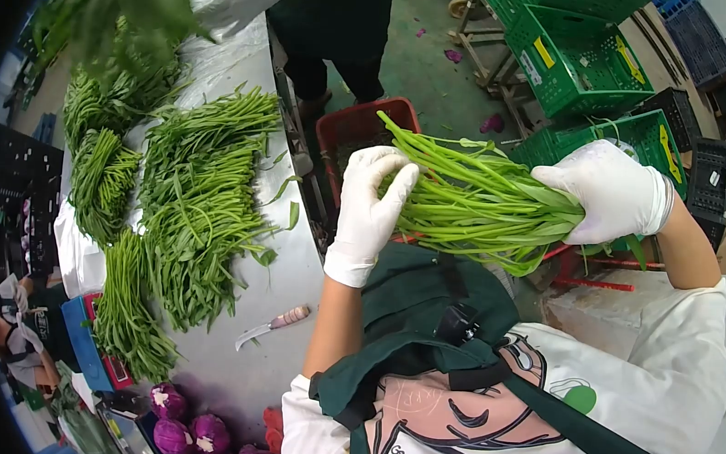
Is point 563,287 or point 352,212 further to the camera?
point 563,287

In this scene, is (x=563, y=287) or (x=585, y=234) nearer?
(x=585, y=234)

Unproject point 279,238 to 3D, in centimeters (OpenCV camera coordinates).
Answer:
(-17.4, 2.3, 56.5)

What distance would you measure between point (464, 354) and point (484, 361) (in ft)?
0.062

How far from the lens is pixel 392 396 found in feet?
0.739

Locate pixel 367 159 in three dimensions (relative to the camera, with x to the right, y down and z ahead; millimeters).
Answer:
(4, -71, 293)

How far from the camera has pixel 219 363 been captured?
0.572 m

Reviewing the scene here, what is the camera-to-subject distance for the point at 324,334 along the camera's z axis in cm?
30.5

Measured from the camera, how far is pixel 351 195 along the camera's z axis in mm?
280

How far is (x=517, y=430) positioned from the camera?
15.2 centimetres

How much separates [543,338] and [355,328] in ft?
0.716

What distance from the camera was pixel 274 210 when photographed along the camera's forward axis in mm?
566

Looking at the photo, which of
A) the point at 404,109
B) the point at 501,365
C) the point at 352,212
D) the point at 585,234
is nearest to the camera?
the point at 585,234

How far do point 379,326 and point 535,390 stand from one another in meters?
0.307

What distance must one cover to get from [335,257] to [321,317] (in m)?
0.077

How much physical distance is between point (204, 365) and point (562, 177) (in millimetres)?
796

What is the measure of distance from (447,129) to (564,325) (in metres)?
1.203

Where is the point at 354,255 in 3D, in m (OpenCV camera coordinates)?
(-0.009, 0.027, 0.273)

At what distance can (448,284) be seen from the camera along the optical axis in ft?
1.433

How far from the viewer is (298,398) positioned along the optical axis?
303mm

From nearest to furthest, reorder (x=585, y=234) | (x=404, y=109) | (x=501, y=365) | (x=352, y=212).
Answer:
(x=585, y=234) → (x=501, y=365) → (x=352, y=212) → (x=404, y=109)

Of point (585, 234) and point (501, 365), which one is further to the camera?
point (501, 365)

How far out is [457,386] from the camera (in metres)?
0.214
